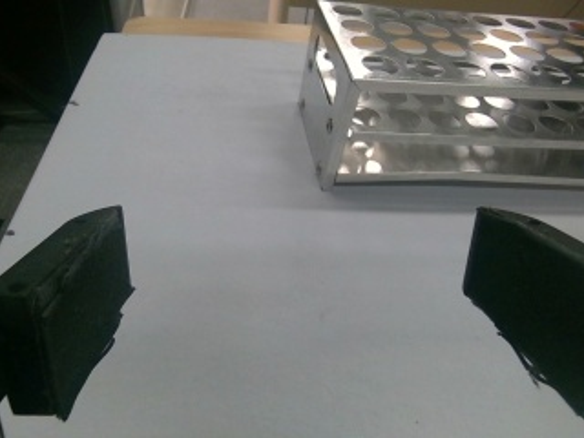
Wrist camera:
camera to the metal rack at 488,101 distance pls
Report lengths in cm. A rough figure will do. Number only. 23
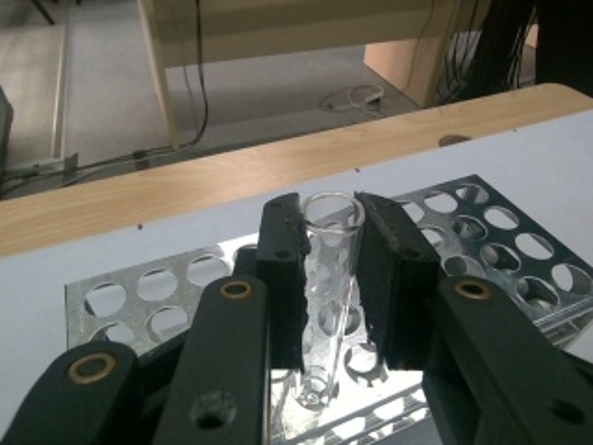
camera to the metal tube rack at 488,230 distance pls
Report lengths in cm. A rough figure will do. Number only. 22
